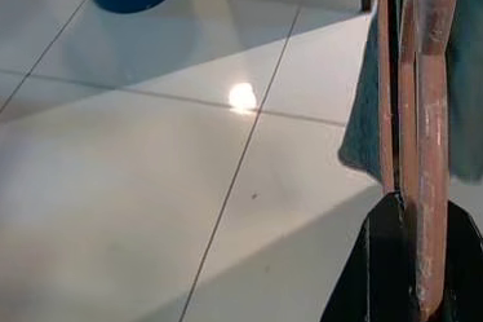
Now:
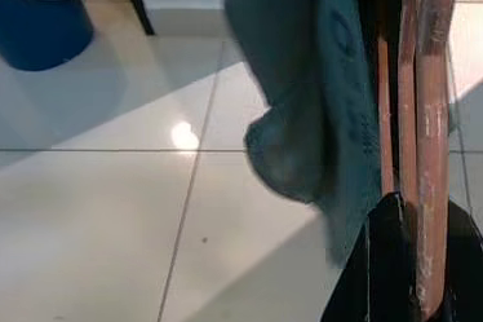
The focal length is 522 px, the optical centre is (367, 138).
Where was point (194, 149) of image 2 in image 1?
[255, 109]
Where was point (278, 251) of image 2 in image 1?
[321, 219]
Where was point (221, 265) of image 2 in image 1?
[266, 223]
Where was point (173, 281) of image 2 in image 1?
[219, 230]
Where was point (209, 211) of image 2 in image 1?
[262, 170]
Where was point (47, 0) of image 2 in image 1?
out of view
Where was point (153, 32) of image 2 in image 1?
out of view
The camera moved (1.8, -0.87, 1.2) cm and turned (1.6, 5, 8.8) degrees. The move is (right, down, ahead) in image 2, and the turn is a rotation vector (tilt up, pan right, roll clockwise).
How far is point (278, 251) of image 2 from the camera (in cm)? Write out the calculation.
Same point in image 1: (321, 219)
Lens distortion: small
Without the rotation = (321, 219) rotated by (-1.6, -5, -8.8) degrees = (289, 245)
Parallax in x = 289 - 278 = 11 px
Pixels from centre = 289 - 367 = -78 px
Depth = (focal length · move right - pixels from centre · move ahead) / parallax = (522 · 1.8 - (-78) · 1.2) / 11 = (939.6 - (-93.6)) / 11 = 1033.2 / 11 = 93.9 cm
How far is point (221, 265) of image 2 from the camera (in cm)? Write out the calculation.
Same point in image 1: (266, 223)
Lens distortion: small
Without the rotation = (266, 223) rotated by (-1.6, -5, -8.8) degrees = (233, 258)
Parallax in x = 233 - 221 = 12 px
Pixels from centre = 233 - 367 = -134 px
Depth = (focal length · move right - pixels from centre · move ahead) / parallax = (522 · 1.8 - (-134) · 1.2) / 12 = (939.6 - (-160.8)) / 12 = 1100.4 / 12 = 91.7 cm
